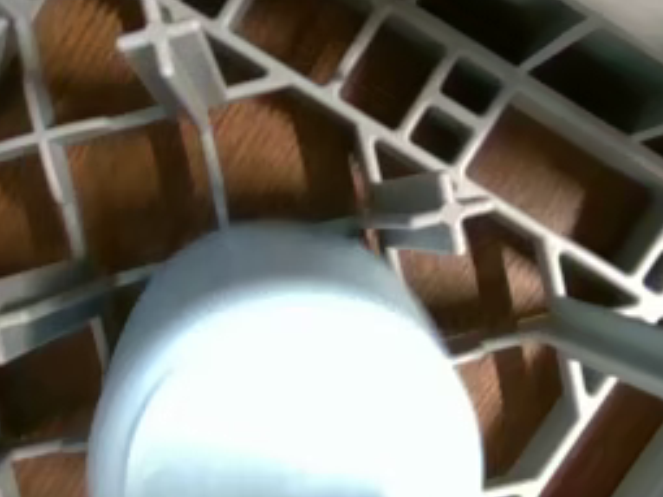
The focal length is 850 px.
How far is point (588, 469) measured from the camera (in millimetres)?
228

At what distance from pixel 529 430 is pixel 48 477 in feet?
0.425

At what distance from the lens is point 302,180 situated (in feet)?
0.707

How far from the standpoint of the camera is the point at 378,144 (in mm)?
212

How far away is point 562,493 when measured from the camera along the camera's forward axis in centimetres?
22.8

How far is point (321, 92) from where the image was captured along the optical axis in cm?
20.4

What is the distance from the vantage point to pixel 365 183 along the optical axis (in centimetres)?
21.3

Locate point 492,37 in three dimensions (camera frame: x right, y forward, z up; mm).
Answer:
(37, 212, 50)

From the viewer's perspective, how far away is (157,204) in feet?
0.702

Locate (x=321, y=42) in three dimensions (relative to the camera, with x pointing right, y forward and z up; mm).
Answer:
(-3, 212, 50)

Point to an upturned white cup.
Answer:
[282,472]

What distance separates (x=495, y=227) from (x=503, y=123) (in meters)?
0.026

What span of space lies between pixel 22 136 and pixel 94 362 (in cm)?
6.2

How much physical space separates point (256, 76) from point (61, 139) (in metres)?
0.051

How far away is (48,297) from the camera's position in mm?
196
